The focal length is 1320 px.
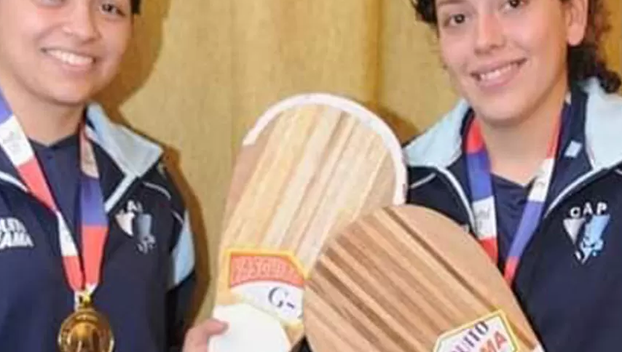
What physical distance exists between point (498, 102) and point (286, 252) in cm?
29

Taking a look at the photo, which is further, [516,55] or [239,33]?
[239,33]

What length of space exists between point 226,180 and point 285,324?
1.29 ft

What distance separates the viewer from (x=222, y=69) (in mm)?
1783

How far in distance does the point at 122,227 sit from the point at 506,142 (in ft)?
1.46

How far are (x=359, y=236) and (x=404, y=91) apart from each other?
49 cm

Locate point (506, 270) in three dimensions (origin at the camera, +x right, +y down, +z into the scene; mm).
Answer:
(210, 101, 1413)

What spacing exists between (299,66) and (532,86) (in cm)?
44

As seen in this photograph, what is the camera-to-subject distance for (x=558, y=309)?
1387mm

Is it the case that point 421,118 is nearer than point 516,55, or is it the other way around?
point 516,55

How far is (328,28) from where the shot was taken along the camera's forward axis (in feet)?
5.76

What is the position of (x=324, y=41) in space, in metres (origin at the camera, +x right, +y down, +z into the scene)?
(0.02, -0.18, 1.76)

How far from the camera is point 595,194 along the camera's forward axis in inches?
55.4

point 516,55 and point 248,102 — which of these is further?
point 248,102

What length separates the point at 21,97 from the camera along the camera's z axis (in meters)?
1.47

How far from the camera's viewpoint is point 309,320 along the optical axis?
4.60 feet

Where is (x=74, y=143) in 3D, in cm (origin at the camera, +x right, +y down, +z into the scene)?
(-27, -4, 152)

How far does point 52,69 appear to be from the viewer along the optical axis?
1.44m

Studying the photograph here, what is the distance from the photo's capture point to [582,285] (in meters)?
1.39

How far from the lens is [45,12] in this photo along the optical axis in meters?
1.44

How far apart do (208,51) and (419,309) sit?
573mm
